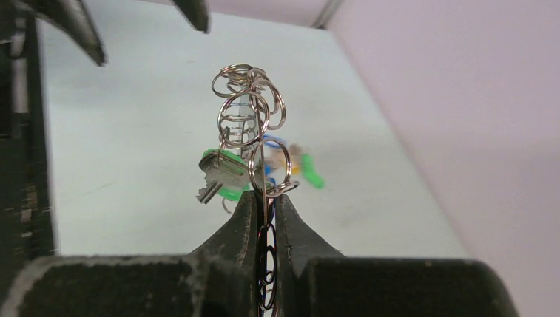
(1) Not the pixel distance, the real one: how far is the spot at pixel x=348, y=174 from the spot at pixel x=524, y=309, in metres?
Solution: 0.390 metres
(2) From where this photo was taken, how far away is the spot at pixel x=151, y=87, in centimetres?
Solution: 53.7 centimetres
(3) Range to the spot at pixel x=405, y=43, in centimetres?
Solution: 75.4 centimetres
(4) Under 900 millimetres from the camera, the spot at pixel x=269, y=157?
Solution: yes
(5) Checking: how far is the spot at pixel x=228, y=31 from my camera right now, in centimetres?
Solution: 71.9 centimetres
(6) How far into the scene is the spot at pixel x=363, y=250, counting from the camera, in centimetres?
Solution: 55.5 centimetres
